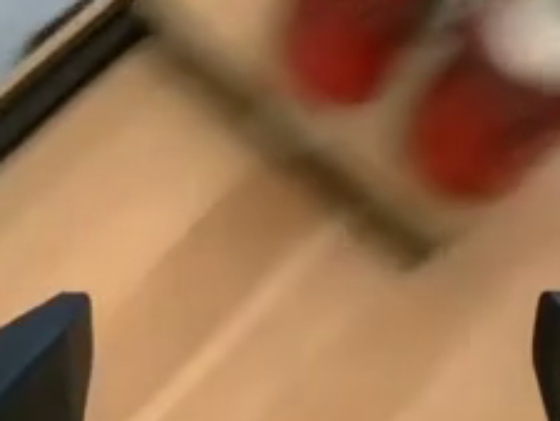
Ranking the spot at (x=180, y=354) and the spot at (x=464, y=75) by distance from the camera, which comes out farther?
spot at (x=180, y=354)
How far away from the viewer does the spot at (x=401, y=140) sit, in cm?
39.8
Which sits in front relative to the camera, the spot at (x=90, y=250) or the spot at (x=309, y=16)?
spot at (x=309, y=16)
